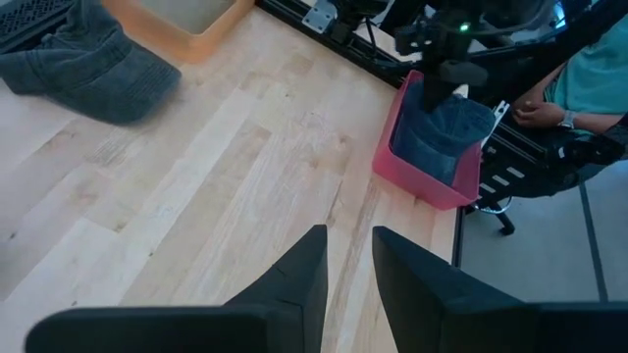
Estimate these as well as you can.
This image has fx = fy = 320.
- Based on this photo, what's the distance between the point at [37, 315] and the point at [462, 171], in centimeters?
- 65 cm
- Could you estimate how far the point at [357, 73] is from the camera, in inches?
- 27 in
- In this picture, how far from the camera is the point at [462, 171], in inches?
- 24 in
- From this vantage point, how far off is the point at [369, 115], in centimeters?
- 64 cm
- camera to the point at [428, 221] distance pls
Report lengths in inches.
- 22 in
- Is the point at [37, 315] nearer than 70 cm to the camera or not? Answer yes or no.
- yes
